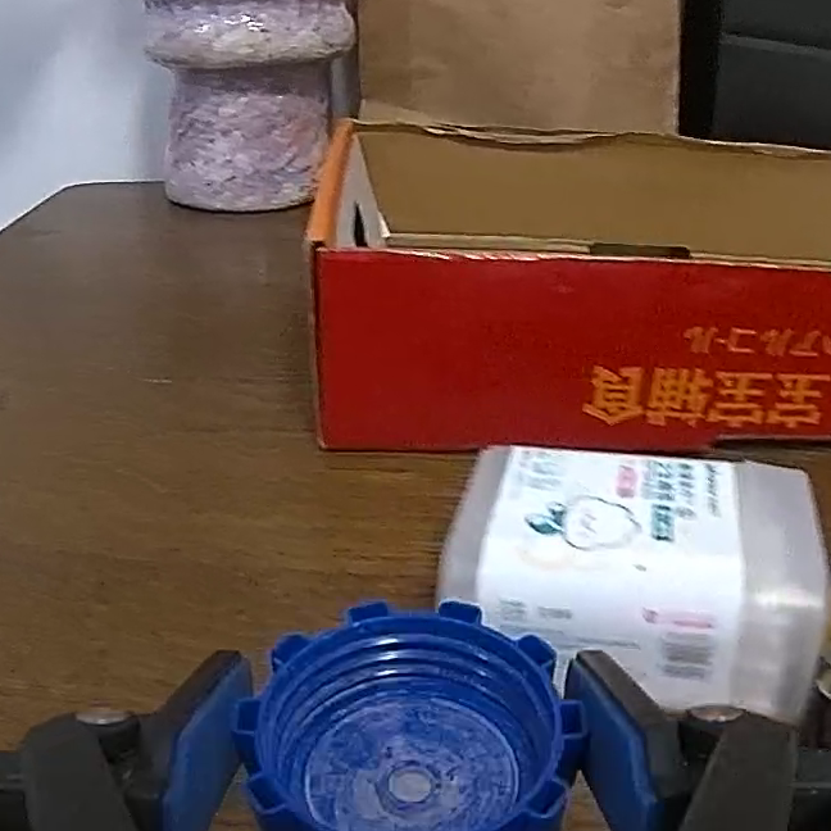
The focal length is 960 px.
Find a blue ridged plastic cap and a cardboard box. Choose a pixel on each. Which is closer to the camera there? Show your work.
Blue ridged plastic cap: at (407, 747), depth ≈ 14.3 cm
Cardboard box: at (499, 289), depth ≈ 28.9 cm
Compare the depths: 14.3 < 28.9
Answer: blue ridged plastic cap
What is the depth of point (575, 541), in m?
0.201
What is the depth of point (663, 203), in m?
0.507
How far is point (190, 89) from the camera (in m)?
0.553
